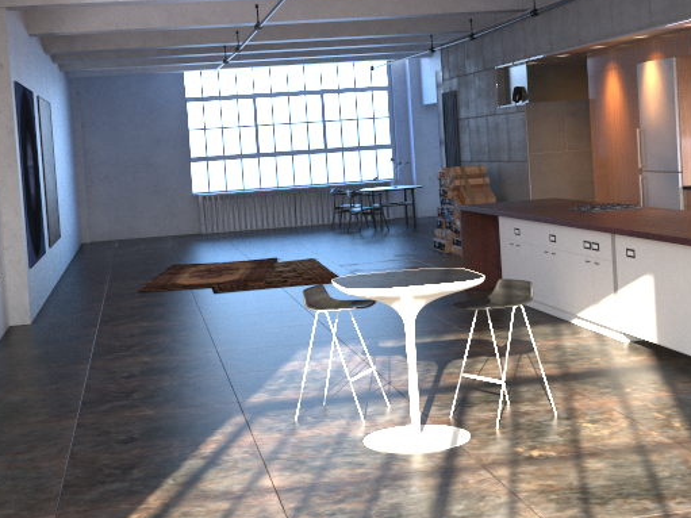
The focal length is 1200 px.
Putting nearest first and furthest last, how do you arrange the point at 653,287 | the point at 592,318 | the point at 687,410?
1. the point at 687,410
2. the point at 653,287
3. the point at 592,318

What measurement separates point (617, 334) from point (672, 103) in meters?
4.10

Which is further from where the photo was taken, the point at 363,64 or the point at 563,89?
the point at 363,64

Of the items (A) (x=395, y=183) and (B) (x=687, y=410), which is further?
(A) (x=395, y=183)

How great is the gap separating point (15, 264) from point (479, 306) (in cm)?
730

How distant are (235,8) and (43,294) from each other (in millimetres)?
4569

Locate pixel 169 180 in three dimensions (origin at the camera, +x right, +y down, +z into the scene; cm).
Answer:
(-386, -172, 2619)

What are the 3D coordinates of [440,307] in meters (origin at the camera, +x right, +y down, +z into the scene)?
(0.97, 0.50, 12.36)

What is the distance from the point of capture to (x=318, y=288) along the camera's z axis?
7.90m

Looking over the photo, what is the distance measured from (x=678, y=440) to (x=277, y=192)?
67.0ft

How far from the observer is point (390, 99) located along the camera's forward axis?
2701 centimetres

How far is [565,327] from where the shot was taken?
10580mm

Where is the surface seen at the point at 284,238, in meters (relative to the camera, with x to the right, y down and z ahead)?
(-1.18, -0.40, 23.15)

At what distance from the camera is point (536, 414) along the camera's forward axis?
7.44 meters

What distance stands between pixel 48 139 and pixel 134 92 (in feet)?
27.7

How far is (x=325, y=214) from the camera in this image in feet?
87.3

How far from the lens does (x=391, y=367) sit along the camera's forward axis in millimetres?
9300

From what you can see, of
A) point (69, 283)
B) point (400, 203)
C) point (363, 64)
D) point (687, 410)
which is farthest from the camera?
point (363, 64)

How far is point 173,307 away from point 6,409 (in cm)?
517

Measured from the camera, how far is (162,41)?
61.4 feet

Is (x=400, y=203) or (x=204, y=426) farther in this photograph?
(x=400, y=203)

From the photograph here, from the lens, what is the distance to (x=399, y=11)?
648 inches

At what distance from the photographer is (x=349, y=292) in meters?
6.63
